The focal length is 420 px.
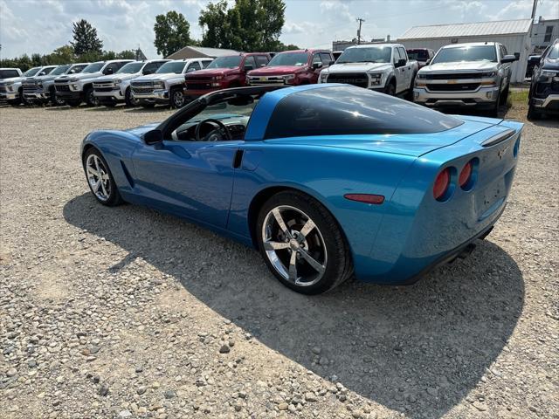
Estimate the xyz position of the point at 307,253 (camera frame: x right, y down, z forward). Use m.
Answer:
(0.19, 0.30, 2.81)

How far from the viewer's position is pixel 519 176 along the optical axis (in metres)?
5.48

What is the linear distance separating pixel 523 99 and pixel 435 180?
14690 millimetres

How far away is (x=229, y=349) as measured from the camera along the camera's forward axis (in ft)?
8.16

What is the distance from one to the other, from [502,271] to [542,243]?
72 centimetres

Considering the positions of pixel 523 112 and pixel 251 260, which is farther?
pixel 523 112

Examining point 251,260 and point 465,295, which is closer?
point 465,295

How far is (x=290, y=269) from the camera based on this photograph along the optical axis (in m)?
2.95

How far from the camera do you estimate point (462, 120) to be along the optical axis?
10.7ft

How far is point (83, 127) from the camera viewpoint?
12258 mm

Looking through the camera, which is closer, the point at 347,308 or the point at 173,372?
the point at 173,372

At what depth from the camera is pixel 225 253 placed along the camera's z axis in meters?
3.62

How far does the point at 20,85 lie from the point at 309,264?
24.1m

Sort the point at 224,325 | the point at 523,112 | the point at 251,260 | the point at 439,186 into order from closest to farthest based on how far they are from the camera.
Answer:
the point at 439,186 < the point at 224,325 < the point at 251,260 < the point at 523,112

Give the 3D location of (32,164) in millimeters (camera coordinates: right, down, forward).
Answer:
(-4400, -802, 7457)

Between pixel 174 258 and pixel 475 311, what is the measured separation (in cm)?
236

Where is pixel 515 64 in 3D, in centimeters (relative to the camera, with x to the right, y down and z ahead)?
(1536, -945, 2719)

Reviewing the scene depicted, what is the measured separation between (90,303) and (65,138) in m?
8.51

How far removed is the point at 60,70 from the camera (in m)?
21.7

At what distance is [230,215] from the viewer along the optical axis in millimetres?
3234

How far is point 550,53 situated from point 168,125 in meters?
10.3

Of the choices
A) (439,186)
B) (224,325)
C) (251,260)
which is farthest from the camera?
(251,260)

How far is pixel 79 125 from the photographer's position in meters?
12.7
